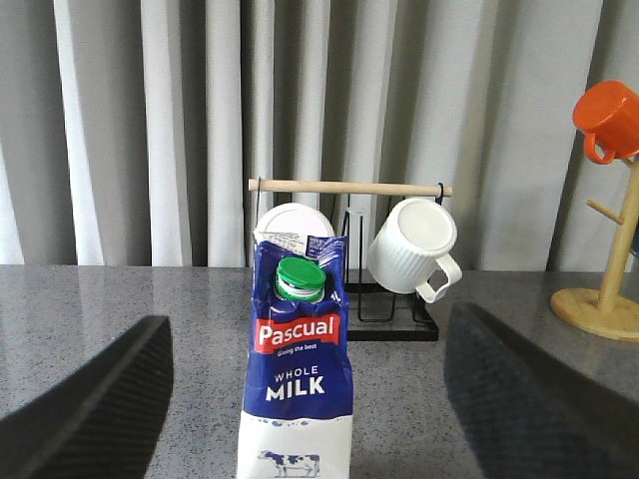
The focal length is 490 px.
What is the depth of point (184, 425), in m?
0.44
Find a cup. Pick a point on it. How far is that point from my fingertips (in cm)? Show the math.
Where the fingertips would meet: pixel (317, 359), depth ~ 11.6 cm
Cup: pixel (415, 239), depth ~ 53.1 cm
Ahead = object depth - fingertip depth = 53.1 - 11.6 = 41.5 cm
Right of the fingertips ~ 10.4 cm
Down from the fingertips ~ -1.2 cm
Straight-line distance = sqrt(ahead**2 + right**2 + down**2) = sqrt(41.5**2 + 10.4**2 + (-1.2)**2) = 42.8 cm
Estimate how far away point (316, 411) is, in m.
0.30
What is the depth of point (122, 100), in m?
0.69
